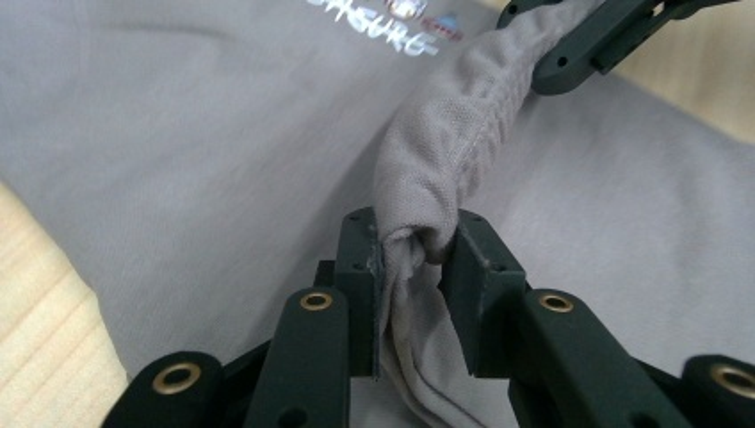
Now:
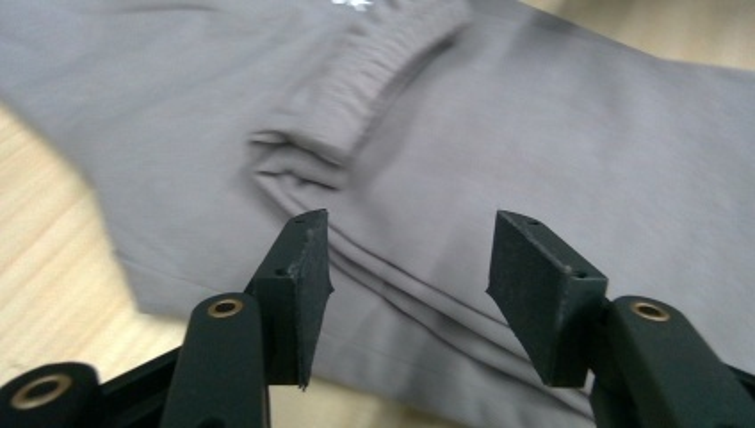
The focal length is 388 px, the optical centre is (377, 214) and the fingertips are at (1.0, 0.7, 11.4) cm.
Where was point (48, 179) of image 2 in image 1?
[26, 245]
